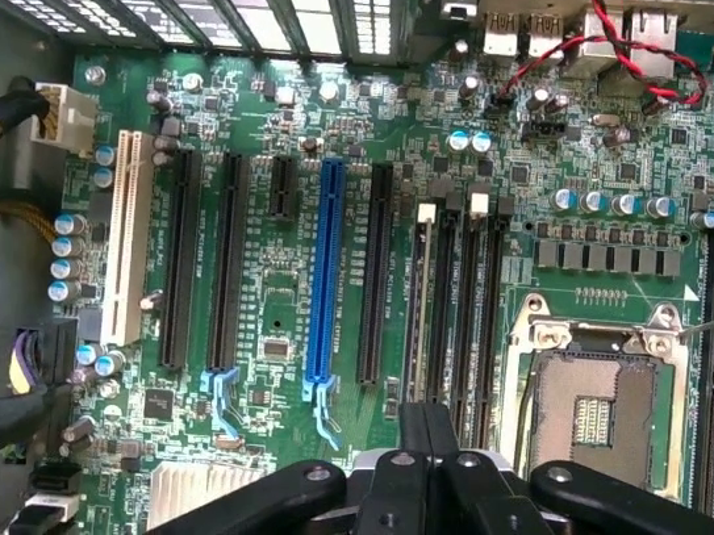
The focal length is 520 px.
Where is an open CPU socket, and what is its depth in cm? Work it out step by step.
Location: (595, 397)
Opposite edges: (505, 387), (684, 401)
Span in pixels = √((684 − 505)² + (401 − 387)²) = 180 px
Real span ≈ 7.6 cm
Depth = focal length × real span ÷ span in pixels = 520 × 7.6 ÷ 180 = 22.0 cm
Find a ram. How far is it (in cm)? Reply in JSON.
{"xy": [422, 284], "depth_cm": 21.6}
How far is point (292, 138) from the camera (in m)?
0.22
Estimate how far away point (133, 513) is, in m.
0.22
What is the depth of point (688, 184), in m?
0.22
